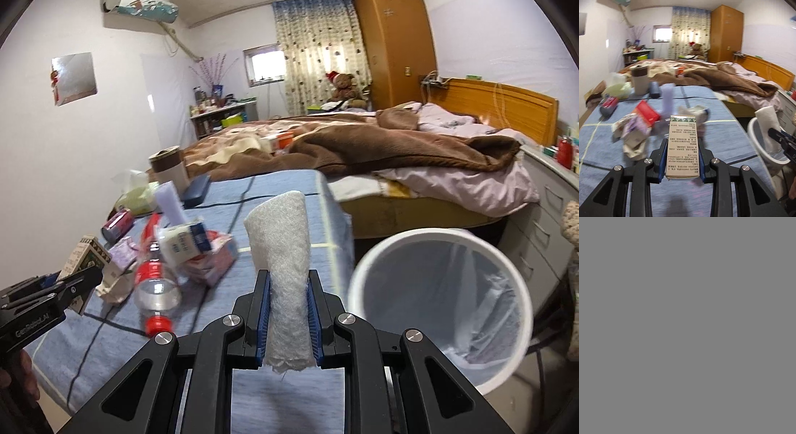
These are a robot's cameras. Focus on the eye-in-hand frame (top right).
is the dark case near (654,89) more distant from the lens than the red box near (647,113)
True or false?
true

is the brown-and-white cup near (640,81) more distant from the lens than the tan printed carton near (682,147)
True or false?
true

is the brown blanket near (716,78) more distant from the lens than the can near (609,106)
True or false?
true

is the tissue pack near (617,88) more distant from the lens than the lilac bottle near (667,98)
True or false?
true

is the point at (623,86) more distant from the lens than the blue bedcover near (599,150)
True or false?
true

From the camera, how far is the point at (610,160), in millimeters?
165 mm

